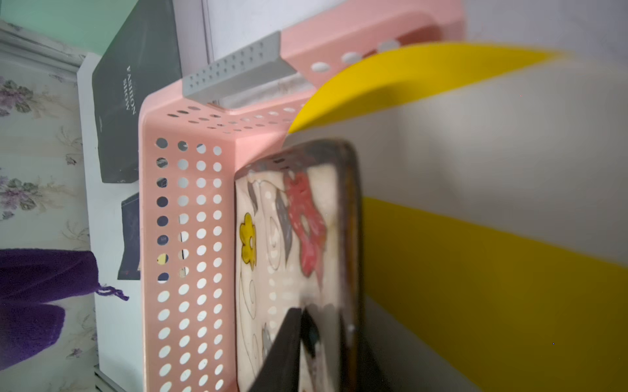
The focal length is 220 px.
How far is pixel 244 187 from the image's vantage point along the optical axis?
0.211 m

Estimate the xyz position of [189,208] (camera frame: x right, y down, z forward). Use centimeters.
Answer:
(-11.6, 1.2, 20.2)

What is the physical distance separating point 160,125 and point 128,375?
1.715ft

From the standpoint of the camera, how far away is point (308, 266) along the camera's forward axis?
0.288 ft

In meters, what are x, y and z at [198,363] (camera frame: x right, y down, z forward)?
(-0.112, 0.149, 0.208)

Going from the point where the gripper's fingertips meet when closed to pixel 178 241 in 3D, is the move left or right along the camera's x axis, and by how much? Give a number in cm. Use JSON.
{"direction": "left", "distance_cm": 12.3}

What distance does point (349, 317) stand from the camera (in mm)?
66

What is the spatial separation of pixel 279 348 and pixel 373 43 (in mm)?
104

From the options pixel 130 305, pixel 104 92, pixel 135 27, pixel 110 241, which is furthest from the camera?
pixel 110 241

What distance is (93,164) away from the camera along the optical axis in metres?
0.524

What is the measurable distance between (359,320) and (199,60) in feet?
0.932

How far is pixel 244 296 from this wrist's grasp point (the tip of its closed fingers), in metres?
0.146

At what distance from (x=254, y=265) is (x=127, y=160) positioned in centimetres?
26.7

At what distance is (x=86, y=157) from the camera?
0.553 meters

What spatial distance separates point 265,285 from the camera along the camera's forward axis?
142 mm

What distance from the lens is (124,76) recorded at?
0.294m

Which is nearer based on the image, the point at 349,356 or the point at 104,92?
the point at 349,356

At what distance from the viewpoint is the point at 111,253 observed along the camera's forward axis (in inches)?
18.48

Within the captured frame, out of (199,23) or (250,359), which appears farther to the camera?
(199,23)

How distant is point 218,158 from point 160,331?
150 millimetres

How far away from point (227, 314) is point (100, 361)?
1.902 ft

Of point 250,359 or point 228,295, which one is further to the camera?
point 228,295

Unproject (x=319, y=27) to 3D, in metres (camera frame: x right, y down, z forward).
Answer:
(0.001, -0.059, 0.084)

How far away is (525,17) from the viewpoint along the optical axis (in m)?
0.113

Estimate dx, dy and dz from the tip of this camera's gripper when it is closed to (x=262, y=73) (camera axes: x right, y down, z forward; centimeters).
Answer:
(-2.6, -10.5, 1.1)

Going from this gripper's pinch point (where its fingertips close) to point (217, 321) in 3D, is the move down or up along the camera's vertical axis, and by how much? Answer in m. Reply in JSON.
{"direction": "down", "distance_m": 0.071}

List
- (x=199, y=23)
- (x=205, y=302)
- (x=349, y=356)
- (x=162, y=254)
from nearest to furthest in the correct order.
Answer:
1. (x=349, y=356)
2. (x=162, y=254)
3. (x=205, y=302)
4. (x=199, y=23)
